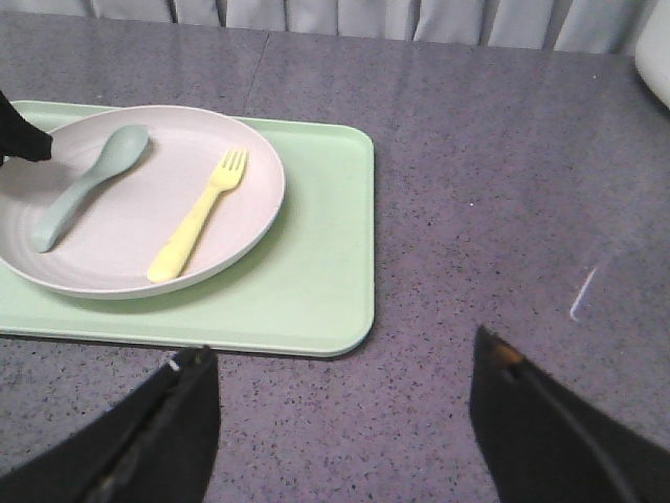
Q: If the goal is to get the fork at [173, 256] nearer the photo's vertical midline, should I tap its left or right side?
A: left
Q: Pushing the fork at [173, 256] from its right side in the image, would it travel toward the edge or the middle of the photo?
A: the edge
